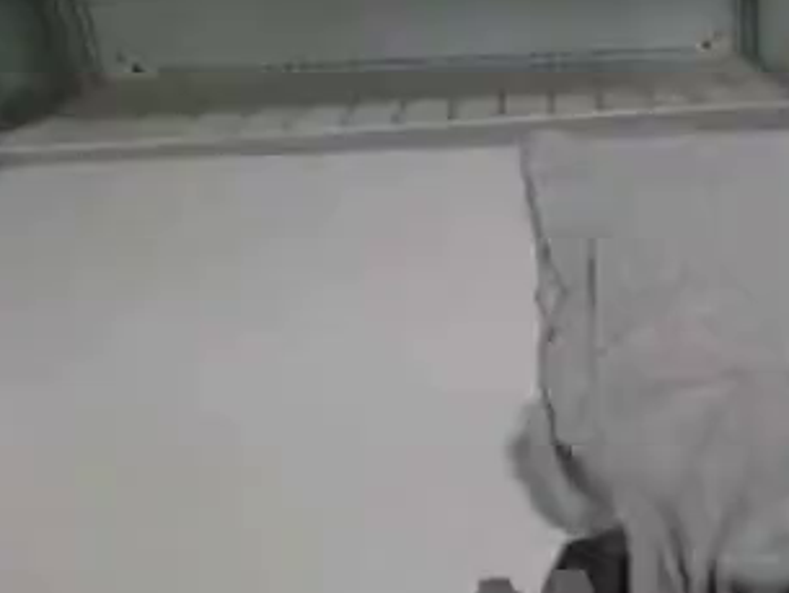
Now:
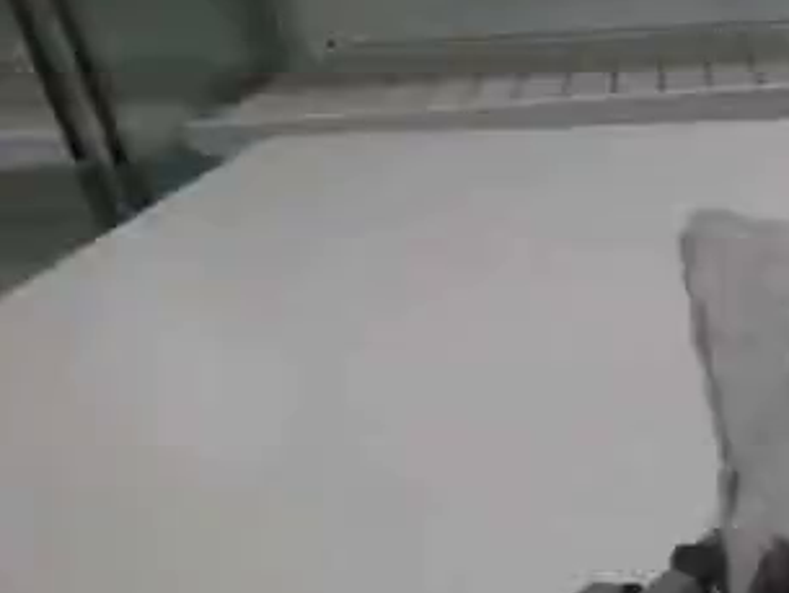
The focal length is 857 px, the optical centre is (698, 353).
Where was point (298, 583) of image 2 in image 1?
out of view
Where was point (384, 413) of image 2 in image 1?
[76, 478]
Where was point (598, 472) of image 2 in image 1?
[334, 538]
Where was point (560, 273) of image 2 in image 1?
[335, 305]
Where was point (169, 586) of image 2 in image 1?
out of view
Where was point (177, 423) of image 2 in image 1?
out of view
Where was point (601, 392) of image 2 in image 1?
[357, 440]
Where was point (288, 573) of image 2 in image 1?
out of view
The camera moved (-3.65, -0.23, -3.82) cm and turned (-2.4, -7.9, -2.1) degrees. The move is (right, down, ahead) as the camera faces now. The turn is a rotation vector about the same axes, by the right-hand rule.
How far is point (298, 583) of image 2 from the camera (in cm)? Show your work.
Match in image 1: out of view, so can't triangulate
Depth ≈ 25.1 cm
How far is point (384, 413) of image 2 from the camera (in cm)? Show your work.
Match in image 1: (76, 478)
Lens distortion: too large to triangulate
Depth ≈ 32.9 cm
